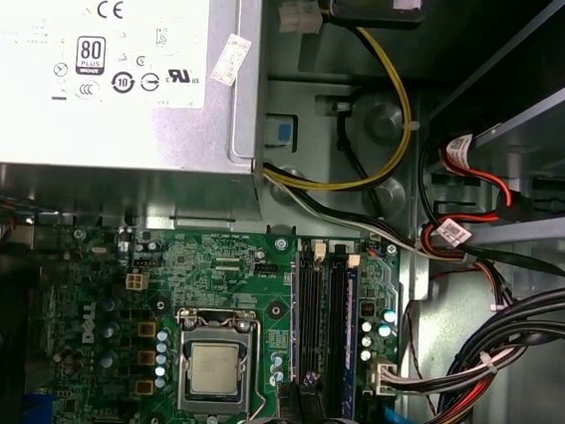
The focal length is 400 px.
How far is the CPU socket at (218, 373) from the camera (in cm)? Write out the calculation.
Real span ≈ 7.0 cm
Edges: (218, 309), (218, 419)
Span in pixels = 419 − 309 = 110 px
Depth = focal length × real span ÷ span in pixels = 400 × 7.0 ÷ 110 = 25.5 cm
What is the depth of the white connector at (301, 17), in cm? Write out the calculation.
Real span ≈ 2.0 cm
Edges: (280, 17), (321, 17)
Span in pixels = 321 − 280 = 41 px
Depth = focal length × real span ÷ span in pixels = 400 × 2.0 ÷ 41 = 19.5 cm
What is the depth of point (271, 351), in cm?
25.7
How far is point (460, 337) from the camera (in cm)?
27.6
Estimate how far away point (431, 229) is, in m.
0.234
